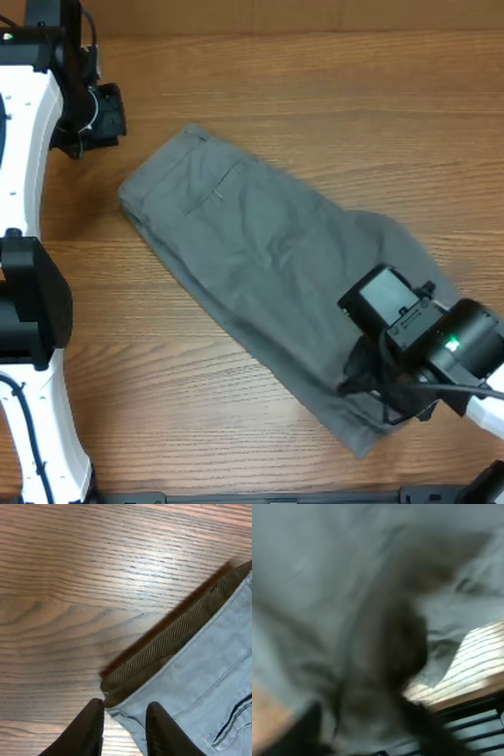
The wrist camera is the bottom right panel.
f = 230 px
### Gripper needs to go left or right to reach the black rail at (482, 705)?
right

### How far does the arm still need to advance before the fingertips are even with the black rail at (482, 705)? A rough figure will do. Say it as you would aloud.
nine centimetres

